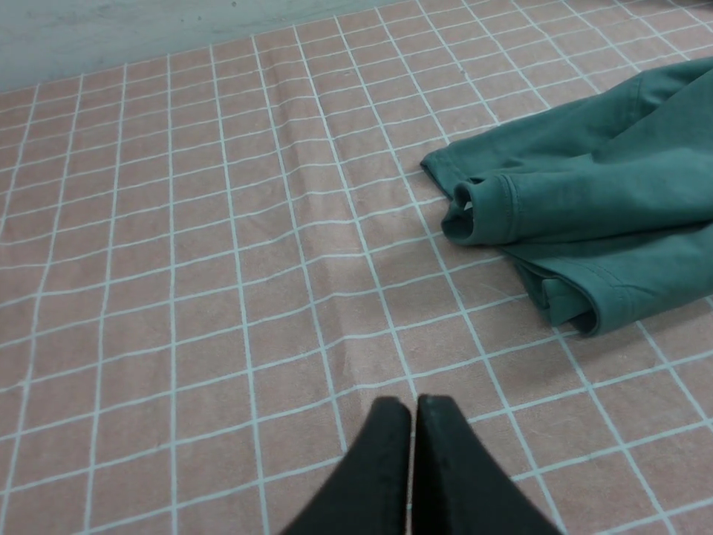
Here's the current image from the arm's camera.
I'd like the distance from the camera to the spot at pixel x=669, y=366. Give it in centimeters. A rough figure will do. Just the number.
37
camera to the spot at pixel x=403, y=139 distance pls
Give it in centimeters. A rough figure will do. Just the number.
58
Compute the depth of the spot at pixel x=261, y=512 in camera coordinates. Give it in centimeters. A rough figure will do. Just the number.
36
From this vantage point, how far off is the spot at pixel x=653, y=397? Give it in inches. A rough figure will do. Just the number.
14
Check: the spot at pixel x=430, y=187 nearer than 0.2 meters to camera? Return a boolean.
False
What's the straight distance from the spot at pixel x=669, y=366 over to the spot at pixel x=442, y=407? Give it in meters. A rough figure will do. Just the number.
0.31
